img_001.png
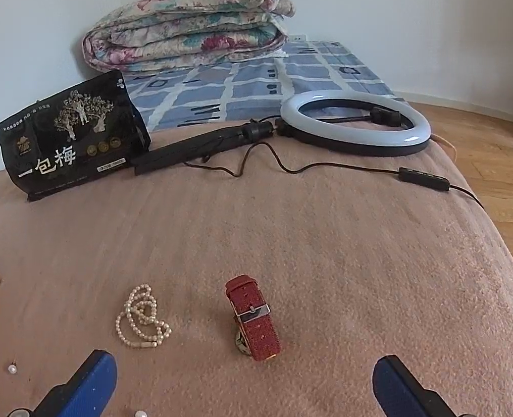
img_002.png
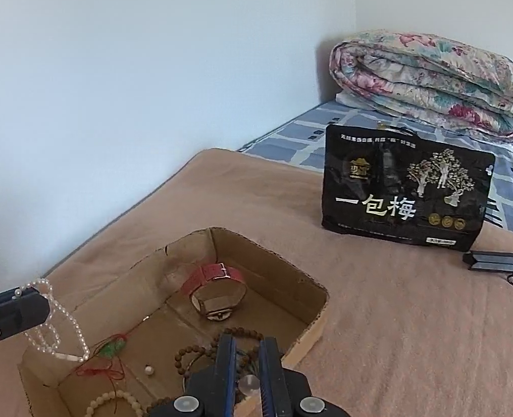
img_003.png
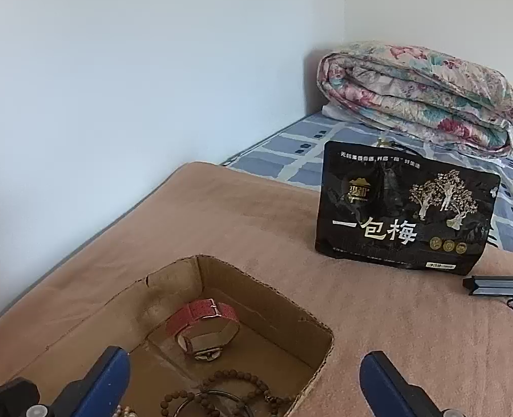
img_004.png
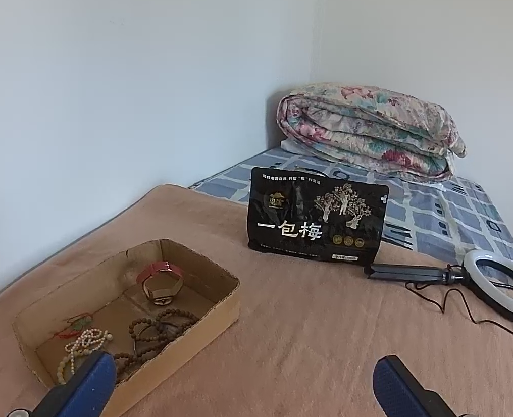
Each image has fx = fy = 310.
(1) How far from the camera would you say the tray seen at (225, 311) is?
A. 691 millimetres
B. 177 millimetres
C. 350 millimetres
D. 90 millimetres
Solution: C
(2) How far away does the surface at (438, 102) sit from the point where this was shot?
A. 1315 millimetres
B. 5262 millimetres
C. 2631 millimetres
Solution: A
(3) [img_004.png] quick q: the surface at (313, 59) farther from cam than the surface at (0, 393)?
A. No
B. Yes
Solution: B
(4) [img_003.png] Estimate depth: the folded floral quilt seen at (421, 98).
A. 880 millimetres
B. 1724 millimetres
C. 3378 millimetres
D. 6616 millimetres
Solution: A
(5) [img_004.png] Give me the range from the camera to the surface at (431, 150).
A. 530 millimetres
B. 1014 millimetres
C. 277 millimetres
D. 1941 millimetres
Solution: B
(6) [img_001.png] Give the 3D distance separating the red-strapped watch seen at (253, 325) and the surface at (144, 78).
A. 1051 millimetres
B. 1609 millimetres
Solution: A
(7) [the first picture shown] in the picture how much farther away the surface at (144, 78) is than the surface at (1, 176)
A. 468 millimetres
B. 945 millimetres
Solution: A
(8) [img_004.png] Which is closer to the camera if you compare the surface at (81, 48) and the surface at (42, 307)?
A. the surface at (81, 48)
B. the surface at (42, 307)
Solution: B
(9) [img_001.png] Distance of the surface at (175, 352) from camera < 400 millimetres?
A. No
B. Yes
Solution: B
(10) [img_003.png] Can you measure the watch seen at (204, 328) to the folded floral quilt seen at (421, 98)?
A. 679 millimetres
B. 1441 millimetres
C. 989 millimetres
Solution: C
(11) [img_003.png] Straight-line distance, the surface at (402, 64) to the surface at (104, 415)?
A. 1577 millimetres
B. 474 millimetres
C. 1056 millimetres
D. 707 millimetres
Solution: C
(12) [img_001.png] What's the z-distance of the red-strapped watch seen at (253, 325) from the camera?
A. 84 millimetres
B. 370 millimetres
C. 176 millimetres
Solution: C
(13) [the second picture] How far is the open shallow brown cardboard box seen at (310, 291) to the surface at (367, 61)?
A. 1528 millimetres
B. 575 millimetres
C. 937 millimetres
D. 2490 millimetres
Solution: C
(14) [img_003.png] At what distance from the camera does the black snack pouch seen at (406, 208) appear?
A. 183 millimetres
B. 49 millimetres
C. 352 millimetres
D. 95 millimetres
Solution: C
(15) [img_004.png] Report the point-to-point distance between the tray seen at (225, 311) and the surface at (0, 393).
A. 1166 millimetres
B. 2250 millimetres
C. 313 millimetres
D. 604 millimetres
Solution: C
